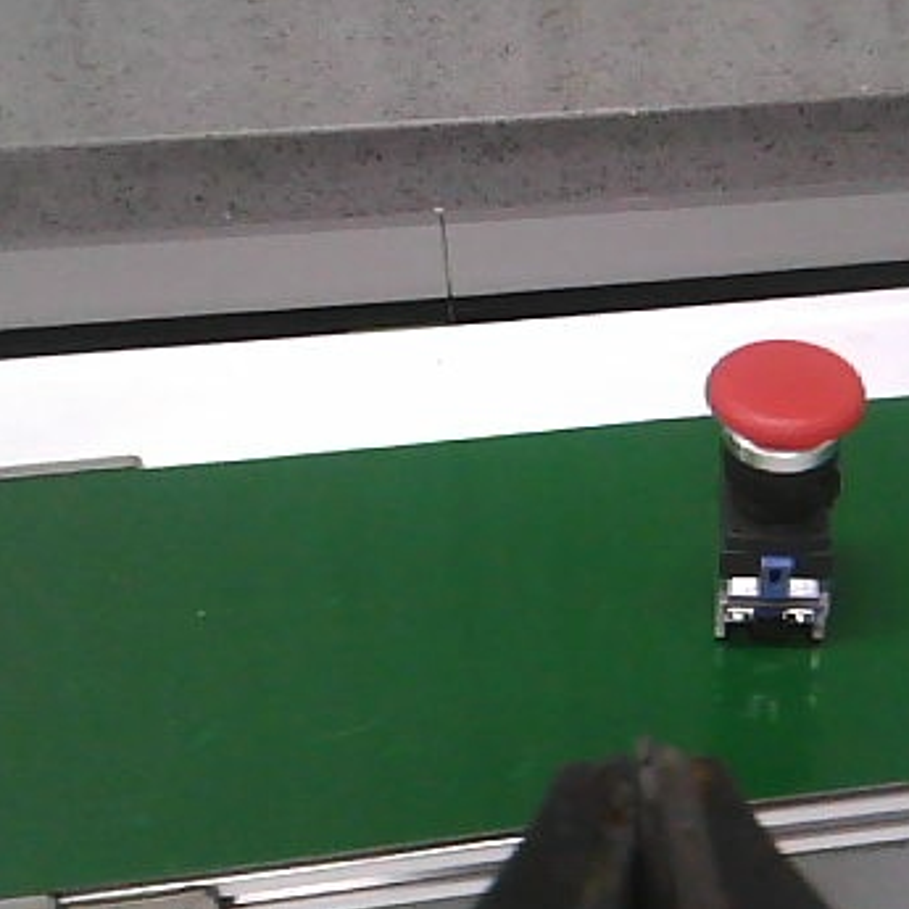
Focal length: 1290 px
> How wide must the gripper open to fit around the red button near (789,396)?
3.6cm
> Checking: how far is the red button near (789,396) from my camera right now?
30.3cm
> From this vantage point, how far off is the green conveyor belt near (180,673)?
34.1cm
